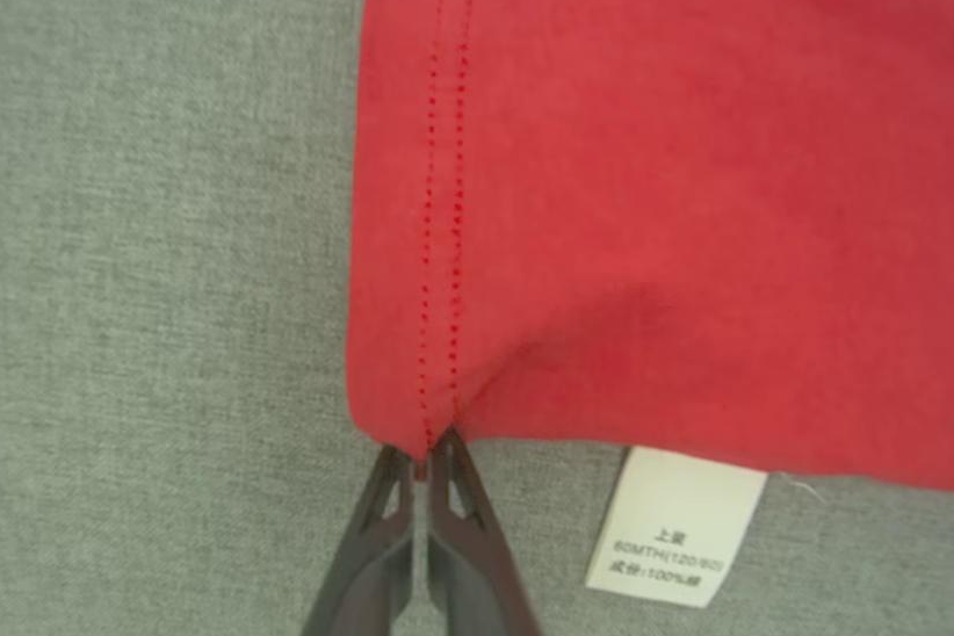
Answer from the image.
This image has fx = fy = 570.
Operator: Judging by the image, how wide do you think the label is (millimetres)? No need to be exact.
Robot: around 27 mm
Operator: Where along the depth axis is the label, counting from the camera (millimetres)? No need to be exact.
Robot: around 104 mm
Operator: Judging from the image, how far is the label at pixel (681, 505) from the garment at pixel (754, 238) (millimetres)? No need to be exact.
Robot: around 49 mm
